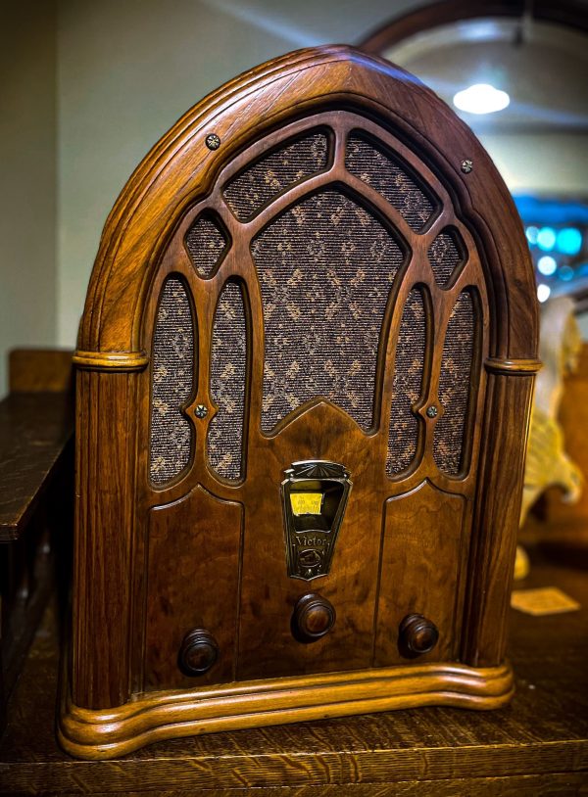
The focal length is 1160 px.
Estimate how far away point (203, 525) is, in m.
0.809
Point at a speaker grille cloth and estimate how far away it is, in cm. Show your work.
Location: (322, 304)
Edges: (315, 396), (332, 190)
Apparent size = sqrt((332 - 315)^2 + (396 - 190)^2) = 207 px
Real size: about 14.4 cm
Distance from the camera = focal length * real size / apparent size = 1160 * 14.4 / 207 = 80.7 cm
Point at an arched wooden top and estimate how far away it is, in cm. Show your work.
Location: (247, 124)
Edges: (110, 214), (494, 167)
Apparent size = sqrt((494 - 110)^2 + (214 - 167)^2) = 387 px
Real size: about 25.2 cm
Distance from the camera = focal length * real size / apparent size = 1160 * 25.2 / 387 = 75.5 cm
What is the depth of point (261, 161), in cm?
77.6
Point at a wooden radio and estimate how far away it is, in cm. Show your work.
Location: (299, 414)
Edges: (245, 723), (358, 52)
Apparent size = sqrt((358 - 245)^2 + (723 - 52)^2) = 680 px
Real size: about 47.6 cm
Distance from the camera = focal length * real size / apparent size = 1160 * 47.6 / 680 = 81.2 cm
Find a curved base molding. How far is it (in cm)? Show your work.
Location: (277, 703)
Edges: (58, 730), (513, 679)
Apparent size = sqrt((513 - 58)^2 + (730 - 679)^2) = 458 px
Real size: about 32.9 cm
Distance from the camera = focal length * real size / apparent size = 1160 * 32.9 / 458 = 83.3 cm
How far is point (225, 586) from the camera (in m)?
0.822
